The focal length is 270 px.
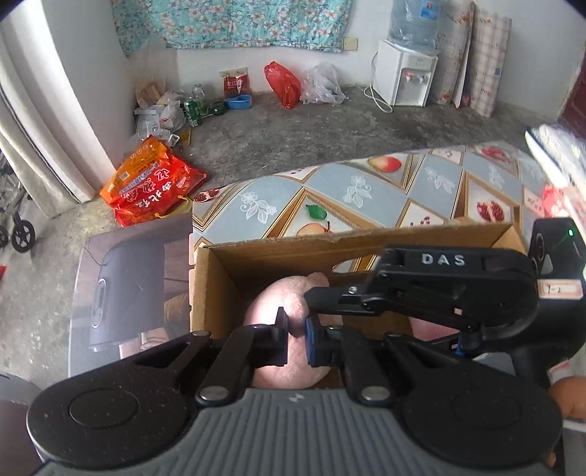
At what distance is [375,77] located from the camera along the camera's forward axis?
4.550 feet

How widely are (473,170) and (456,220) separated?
0.150 meters

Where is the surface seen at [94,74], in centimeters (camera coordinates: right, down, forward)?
(-99.5, -88.6, 86.5)

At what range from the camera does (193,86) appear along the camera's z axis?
134.5 cm

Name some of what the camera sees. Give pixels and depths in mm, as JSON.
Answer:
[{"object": "counter", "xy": [330, 193], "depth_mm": 385}]

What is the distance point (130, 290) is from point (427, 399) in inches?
16.56

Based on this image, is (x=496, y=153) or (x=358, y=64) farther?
(x=358, y=64)

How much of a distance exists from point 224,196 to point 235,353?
340 millimetres

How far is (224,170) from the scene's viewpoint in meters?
1.117

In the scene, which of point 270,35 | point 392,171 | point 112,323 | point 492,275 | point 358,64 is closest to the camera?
point 492,275

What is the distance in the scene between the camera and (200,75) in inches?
52.18

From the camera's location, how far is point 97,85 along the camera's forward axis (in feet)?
2.972

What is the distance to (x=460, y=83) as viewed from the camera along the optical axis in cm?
128.9

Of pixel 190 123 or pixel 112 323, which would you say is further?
pixel 190 123

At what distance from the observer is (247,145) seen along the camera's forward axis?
1.194m

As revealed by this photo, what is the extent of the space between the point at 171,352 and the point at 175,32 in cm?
169.4

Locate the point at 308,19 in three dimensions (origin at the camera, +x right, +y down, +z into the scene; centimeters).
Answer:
(7.5, -125.8, 108.5)

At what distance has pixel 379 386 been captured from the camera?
0.062 m
